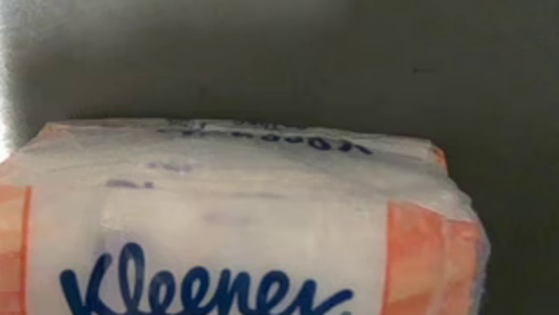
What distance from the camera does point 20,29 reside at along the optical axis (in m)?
0.07

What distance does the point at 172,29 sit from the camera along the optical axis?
75 millimetres

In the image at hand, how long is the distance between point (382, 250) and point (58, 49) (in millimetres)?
48

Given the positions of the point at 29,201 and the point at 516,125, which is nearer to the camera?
the point at 29,201

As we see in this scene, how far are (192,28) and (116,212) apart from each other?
1.06 inches

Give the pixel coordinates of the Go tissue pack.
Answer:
(236, 312)

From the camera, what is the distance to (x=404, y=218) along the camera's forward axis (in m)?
0.06

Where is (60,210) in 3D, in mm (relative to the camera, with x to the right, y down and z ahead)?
(-23, 6, 61)

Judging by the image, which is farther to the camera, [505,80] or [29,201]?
[505,80]

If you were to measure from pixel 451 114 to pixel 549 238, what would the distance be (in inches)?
1.04

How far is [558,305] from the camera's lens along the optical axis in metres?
0.10

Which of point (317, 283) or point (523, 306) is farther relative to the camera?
point (523, 306)

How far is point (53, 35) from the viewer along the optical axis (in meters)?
0.08

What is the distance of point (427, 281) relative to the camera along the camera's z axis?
0.07 m

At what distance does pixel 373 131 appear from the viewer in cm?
8.3

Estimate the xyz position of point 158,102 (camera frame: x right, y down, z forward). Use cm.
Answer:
(-1.7, -0.7, 8.0)

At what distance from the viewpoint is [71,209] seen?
0.06 meters
